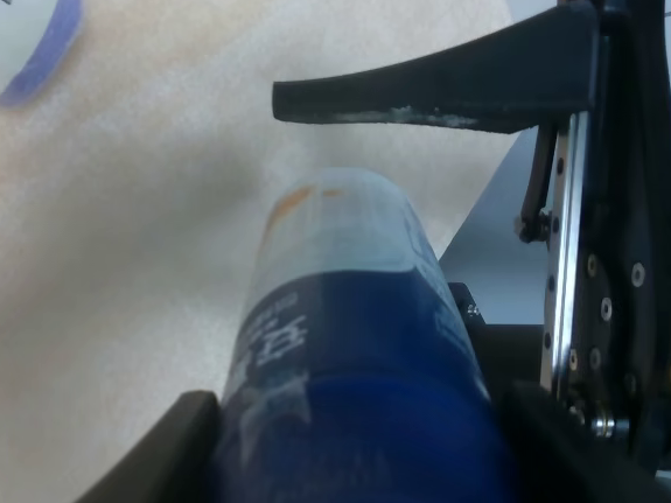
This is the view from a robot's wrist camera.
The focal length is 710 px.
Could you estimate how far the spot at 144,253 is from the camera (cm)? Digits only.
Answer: 34.9
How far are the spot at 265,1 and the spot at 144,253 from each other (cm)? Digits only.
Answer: 16.6
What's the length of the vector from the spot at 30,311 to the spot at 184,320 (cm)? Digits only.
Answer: 8.0
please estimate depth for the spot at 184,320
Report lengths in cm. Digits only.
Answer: 36.5
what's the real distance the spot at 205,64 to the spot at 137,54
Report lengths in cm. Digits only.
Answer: 4.1
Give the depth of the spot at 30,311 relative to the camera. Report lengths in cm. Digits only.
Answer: 30.8
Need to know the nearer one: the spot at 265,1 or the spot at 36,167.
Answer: spot at 36,167
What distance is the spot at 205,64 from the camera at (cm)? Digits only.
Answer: 37.9
